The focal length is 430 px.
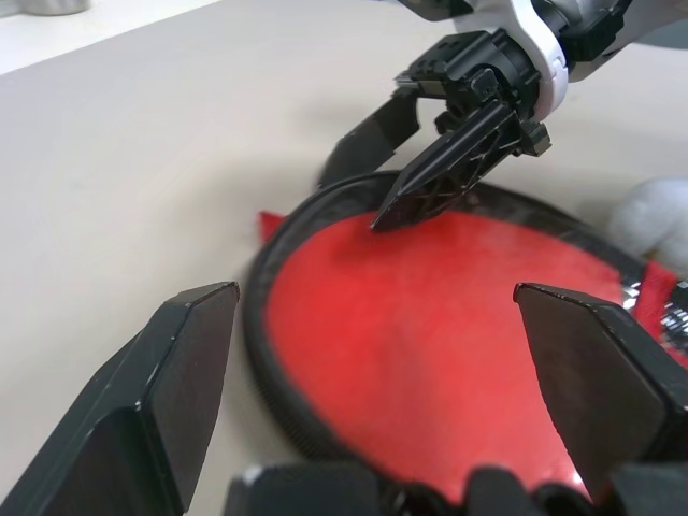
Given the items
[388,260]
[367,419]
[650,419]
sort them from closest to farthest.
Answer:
1. [650,419]
2. [367,419]
3. [388,260]

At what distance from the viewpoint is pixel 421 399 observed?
6.11 inches

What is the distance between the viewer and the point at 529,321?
99 millimetres

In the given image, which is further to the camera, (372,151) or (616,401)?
(372,151)

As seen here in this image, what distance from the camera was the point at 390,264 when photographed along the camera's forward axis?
200mm

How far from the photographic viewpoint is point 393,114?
23.8 cm

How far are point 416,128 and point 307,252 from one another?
10.6 centimetres

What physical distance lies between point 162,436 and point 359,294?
0.131m

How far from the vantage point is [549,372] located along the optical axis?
8.8 centimetres

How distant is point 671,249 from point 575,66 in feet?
0.371

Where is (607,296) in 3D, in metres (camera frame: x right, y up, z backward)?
(0.127, -0.015, -0.201)

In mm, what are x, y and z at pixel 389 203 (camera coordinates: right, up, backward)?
(21, 27, -189)

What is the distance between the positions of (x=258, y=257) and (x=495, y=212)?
131 millimetres

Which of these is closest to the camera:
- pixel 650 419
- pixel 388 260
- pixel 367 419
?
pixel 650 419

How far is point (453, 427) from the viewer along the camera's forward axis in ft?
0.485

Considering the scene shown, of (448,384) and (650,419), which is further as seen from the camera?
(448,384)

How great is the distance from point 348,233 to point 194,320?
0.141m

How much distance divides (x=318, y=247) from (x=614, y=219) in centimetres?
18.2

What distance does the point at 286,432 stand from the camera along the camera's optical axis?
0.482 feet

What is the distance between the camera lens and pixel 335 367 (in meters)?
0.161

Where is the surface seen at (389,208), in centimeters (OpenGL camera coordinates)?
(2.1, 2.5, -19.0)

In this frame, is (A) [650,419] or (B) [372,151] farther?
(B) [372,151]

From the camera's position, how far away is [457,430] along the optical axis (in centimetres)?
14.7
